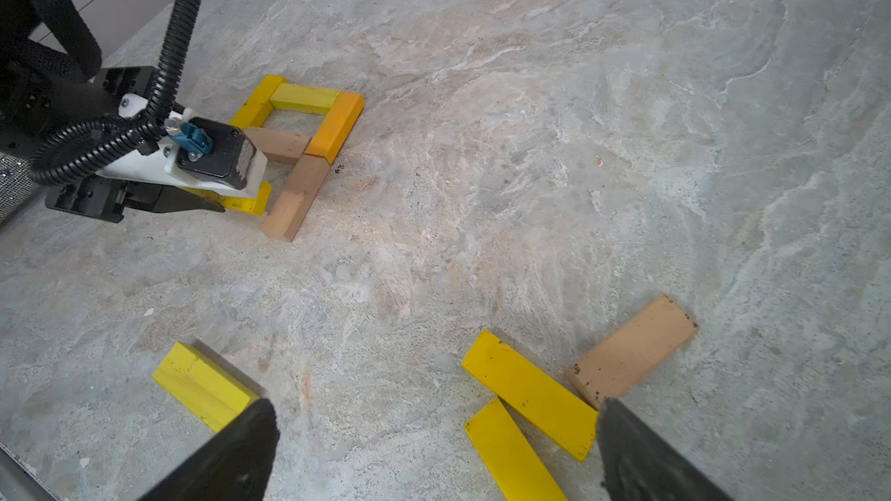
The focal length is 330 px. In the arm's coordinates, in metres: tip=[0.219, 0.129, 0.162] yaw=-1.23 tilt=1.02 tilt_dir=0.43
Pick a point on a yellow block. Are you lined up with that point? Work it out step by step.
Yellow block: at (544, 402)
Spot straight below the gripper: (464, 431)
Error right in the image ~ 0.053 m
Error up in the image ~ 0.016 m
Image right, in the arm's axes = (cos(yaw), sin(yaw)) = (cos(-1.23), sin(-1.23)) = (0.334, -0.942)
Image up, in the arm's axes = (-sin(yaw), cos(yaw)) = (0.942, 0.334)
Move = error right * image right + error up * image up = 0.053 * (0.334, -0.942) + 0.016 * (0.942, 0.334) = (0.033, -0.045) m
Target = tip + move = (0.219, 0.129) + (0.033, -0.045) = (0.252, 0.084) m
Distance to move = sqrt(0.033**2 + (-0.045)**2) = 0.056 m
Lined up (within 0.02 m)? 0.056 >= 0.02, so no
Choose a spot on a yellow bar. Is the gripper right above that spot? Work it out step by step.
Yellow bar: at (199, 384)
Spot straight below the gripper: (464, 431)
Error right in the image ~ -0.205 m
Error up in the image ~ 0.028 m
Image right, in the arm's axes = (cos(yaw), sin(yaw)) = (cos(-1.23), sin(-1.23)) = (0.334, -0.942)
Image up, in the arm's axes = (-sin(yaw), cos(yaw)) = (0.942, 0.334)
Move = error right * image right + error up * image up = -0.205 * (0.334, -0.942) + 0.028 * (0.942, 0.334) = (-0.042, 0.202) m
Target = tip + move = (0.219, 0.129) + (-0.042, 0.202) = (0.177, 0.331) m
Distance to move = sqrt((-0.042)**2 + 0.202**2) = 0.206 m
Lined up (within 0.02 m)? 0.206 >= 0.02, so no
